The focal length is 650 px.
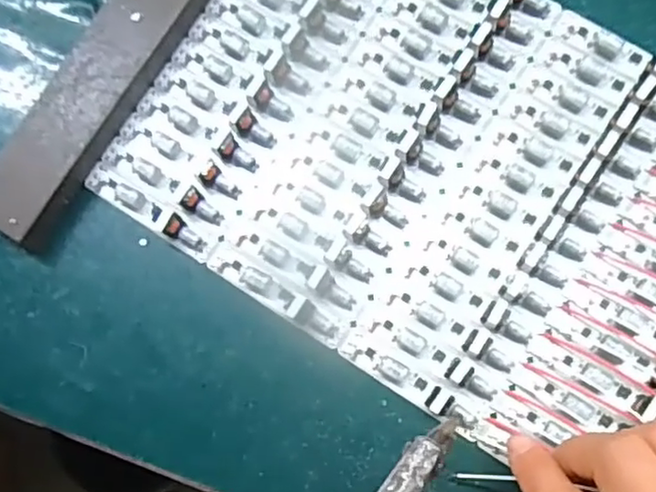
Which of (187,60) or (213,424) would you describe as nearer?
(213,424)

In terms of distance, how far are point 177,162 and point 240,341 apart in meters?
0.091

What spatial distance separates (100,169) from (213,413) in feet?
0.434

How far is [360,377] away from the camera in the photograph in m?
0.284

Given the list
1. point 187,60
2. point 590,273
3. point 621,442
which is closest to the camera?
point 621,442

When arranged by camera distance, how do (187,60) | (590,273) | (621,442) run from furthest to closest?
(187,60), (590,273), (621,442)

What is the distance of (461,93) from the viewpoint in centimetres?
31.6

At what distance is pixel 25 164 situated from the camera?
1.036ft

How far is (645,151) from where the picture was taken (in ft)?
0.979

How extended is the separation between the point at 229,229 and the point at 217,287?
28 mm

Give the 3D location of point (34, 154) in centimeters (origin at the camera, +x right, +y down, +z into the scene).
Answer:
(-13.5, -3.8, 31.6)

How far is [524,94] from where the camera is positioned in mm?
315

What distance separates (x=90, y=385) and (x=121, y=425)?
0.025 meters

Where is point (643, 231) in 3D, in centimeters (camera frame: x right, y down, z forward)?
(14.2, -0.4, 28.9)

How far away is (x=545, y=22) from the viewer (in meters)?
0.321

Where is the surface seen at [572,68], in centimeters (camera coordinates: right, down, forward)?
(11.4, -7.9, 31.5)

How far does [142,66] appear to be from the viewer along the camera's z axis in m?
0.326

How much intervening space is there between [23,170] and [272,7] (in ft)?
0.463

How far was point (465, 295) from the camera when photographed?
290 mm

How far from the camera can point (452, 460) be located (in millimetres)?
273

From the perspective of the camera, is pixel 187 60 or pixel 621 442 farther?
pixel 187 60
